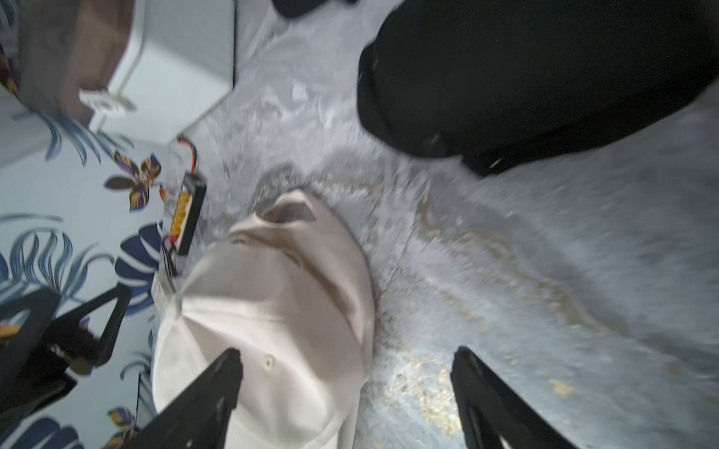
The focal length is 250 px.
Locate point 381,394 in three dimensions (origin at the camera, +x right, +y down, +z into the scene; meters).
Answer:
(0.028, 0.139, 0.213)

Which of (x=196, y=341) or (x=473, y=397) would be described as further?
(x=196, y=341)

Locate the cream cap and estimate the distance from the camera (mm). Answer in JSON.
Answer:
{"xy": [272, 290], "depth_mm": 191}

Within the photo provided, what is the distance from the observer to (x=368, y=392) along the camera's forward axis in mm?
221

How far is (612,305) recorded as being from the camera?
0.136 meters

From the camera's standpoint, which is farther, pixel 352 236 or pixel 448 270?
pixel 352 236

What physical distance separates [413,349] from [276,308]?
11.1 cm

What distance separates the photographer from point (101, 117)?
0.448m

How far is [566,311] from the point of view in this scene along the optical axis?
0.147m

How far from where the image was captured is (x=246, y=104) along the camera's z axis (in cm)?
39.2

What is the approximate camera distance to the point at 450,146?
145 mm

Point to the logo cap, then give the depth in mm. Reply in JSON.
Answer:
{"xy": [525, 77], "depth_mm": 118}

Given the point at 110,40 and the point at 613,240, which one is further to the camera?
the point at 110,40

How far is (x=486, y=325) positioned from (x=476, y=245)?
0.167ft

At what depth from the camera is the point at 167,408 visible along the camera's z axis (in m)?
0.066

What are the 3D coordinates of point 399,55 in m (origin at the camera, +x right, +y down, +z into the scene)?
(0.032, -0.096, 0.159)

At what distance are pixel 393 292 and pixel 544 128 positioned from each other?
148 millimetres

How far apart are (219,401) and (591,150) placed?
215 millimetres

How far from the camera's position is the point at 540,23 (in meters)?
0.119
